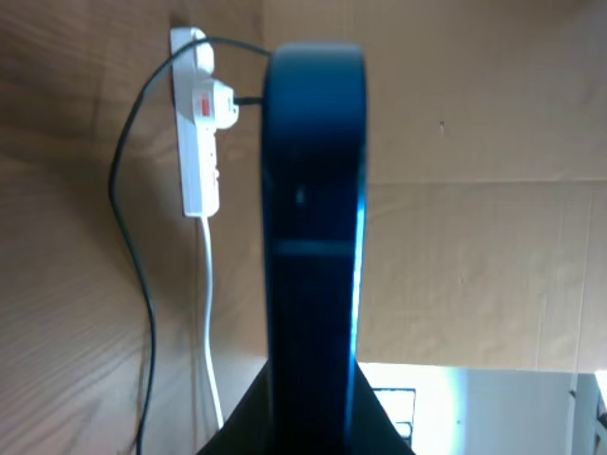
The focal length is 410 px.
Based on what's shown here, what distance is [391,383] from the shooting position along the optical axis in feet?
10.34

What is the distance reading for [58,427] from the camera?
0.28 m

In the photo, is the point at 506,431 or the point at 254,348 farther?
the point at 506,431

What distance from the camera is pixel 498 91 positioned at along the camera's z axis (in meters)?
0.78

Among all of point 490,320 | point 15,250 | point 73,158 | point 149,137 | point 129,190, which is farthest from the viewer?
point 490,320

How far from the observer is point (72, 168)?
295mm

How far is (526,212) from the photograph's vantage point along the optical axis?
811mm

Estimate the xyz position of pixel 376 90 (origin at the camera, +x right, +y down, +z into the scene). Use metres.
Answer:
(0.148, -0.278, 0.827)

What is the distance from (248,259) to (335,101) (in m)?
0.71

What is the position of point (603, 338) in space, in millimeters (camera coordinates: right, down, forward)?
(620, 229, 820)

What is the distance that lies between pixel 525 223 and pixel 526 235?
0.03 meters

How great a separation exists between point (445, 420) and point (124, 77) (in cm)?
372.3

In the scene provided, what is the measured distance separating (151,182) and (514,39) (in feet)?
2.39

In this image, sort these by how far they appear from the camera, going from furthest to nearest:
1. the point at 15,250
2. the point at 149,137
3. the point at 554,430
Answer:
the point at 554,430 > the point at 149,137 > the point at 15,250

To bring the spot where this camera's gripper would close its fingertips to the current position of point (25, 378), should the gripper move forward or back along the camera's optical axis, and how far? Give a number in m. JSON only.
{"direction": "forward", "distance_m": 0.157}

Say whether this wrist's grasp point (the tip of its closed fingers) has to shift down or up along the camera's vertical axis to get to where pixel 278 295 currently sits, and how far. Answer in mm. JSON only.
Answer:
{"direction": "up", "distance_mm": 25}

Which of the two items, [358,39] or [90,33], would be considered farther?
[358,39]

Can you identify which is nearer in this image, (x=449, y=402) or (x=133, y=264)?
(x=133, y=264)

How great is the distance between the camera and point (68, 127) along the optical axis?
291 millimetres

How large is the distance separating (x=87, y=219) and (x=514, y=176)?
768 mm

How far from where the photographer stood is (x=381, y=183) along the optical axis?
85.5 centimetres

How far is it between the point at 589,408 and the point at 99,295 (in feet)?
13.07

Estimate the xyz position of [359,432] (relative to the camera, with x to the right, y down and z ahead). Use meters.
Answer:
(0.008, 0.030, 0.060)

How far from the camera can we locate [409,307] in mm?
886

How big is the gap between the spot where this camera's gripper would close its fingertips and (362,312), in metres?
0.84

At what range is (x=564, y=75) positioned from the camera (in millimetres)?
758

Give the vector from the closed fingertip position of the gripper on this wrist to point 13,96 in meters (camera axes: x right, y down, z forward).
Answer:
(-0.172, -0.111, 0.149)
